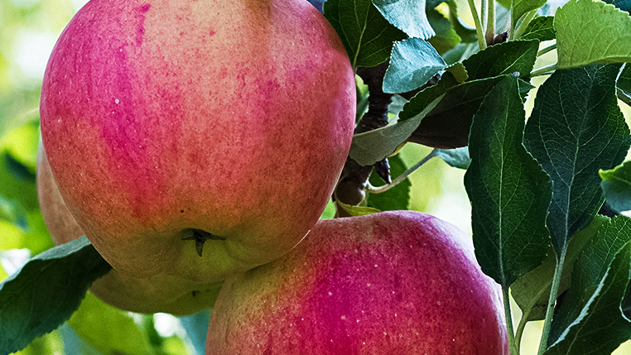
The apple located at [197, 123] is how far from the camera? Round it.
36 cm
